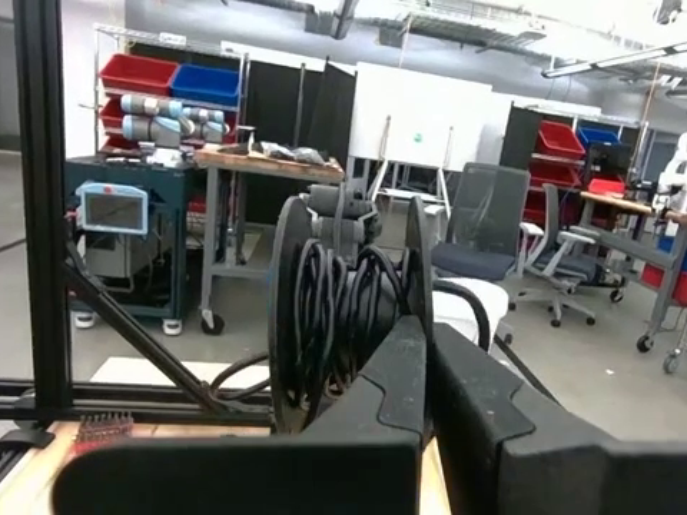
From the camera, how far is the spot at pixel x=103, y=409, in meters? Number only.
0.686
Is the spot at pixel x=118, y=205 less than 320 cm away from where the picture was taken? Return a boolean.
True
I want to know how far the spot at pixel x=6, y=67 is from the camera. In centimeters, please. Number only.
542.1
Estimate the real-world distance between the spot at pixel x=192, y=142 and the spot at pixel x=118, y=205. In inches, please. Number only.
22.3
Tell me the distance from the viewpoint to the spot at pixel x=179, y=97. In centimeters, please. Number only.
357.1
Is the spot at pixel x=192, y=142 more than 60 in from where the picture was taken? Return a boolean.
True
